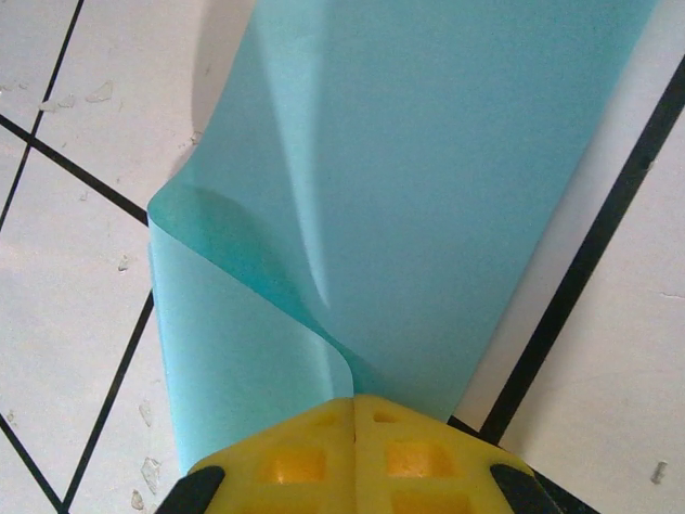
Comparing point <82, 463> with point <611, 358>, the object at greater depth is point <82, 463>.
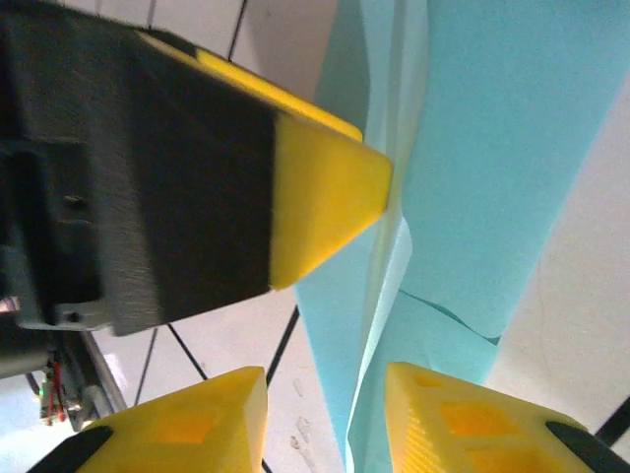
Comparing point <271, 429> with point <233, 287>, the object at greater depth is point <271, 429>.
